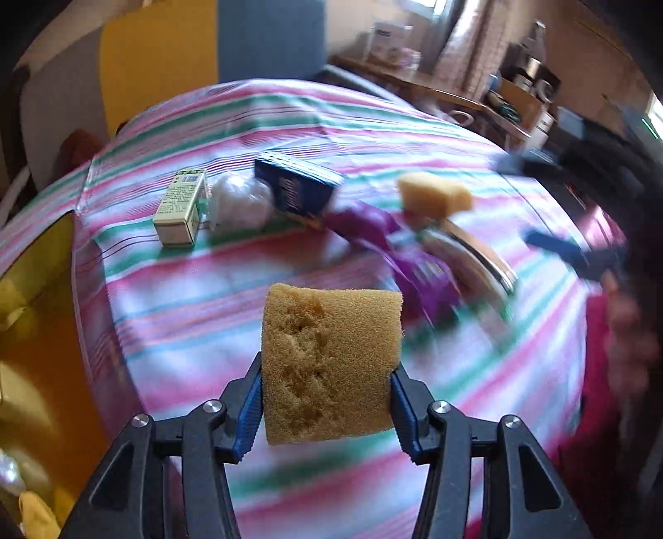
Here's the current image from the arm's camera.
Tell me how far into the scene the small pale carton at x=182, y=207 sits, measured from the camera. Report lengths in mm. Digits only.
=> 171
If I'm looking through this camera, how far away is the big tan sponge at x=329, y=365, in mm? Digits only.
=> 98
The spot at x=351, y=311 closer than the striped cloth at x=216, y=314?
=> Yes.
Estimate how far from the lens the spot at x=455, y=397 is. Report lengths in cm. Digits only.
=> 15.4
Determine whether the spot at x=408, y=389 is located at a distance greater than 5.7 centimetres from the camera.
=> Yes.
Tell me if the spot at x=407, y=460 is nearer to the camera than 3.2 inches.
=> No.
